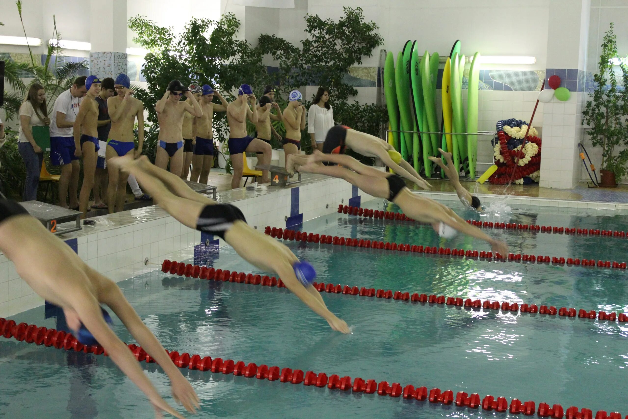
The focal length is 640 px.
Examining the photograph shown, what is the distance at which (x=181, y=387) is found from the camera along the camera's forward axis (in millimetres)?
2520

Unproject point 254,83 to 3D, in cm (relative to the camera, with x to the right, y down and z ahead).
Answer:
(-115, -245, 1241)

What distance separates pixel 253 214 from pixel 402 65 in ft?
21.5

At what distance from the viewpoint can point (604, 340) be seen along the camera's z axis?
4773 mm

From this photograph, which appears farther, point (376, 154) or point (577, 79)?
point (577, 79)

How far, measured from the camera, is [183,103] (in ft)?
25.0

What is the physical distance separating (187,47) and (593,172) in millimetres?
8902

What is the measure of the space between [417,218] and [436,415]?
5.59ft

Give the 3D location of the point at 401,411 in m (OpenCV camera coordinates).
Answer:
(0.49, 1.13, 3.59)

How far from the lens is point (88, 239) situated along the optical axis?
17.5 ft

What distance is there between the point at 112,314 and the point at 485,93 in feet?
34.9

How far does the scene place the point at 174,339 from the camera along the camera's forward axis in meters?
4.48

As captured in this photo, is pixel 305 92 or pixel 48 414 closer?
pixel 48 414

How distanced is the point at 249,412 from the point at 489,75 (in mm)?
11662

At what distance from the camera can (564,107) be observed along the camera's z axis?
12234 millimetres

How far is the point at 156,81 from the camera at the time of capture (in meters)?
10.6

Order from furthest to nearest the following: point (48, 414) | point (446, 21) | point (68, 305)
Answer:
point (446, 21) → point (48, 414) → point (68, 305)

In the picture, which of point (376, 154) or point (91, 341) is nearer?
point (91, 341)

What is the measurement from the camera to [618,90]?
1288cm

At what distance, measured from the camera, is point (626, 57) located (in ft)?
41.9

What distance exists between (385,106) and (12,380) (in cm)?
1094

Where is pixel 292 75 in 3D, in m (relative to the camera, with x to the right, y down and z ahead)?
(-0.47, -2.86, 13.66)

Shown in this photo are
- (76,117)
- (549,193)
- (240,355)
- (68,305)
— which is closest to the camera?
(68,305)
